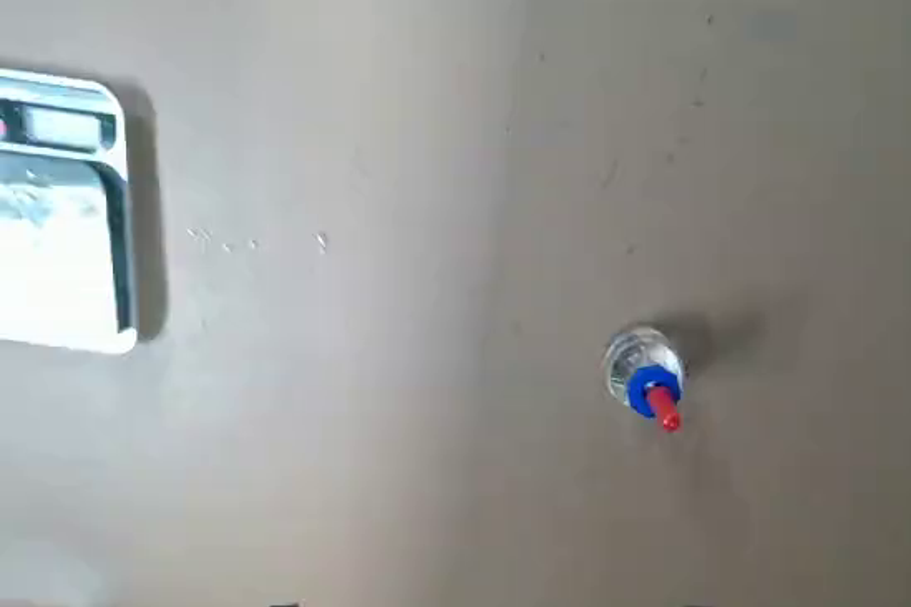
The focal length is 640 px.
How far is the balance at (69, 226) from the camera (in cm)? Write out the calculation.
True size ≈ 20.8 cm
Edges: (69, 77), (69, 349)
Size in pixels = 349 − 77 = 272 px
Distance = focal length × true size ÷ size in pixels = 640 × 20.8 ÷ 272 = 48.9 cm
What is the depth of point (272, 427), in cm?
56.7
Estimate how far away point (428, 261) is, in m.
0.517
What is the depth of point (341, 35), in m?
0.469
